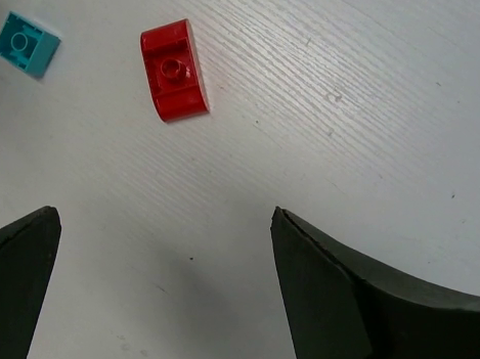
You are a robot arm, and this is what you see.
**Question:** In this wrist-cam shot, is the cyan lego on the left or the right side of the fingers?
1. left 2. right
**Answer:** 1. left

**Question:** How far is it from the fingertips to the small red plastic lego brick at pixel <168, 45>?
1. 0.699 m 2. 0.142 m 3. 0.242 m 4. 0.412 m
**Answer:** 2. 0.142 m

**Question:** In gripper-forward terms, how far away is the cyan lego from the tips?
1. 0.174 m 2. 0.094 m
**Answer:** 1. 0.174 m

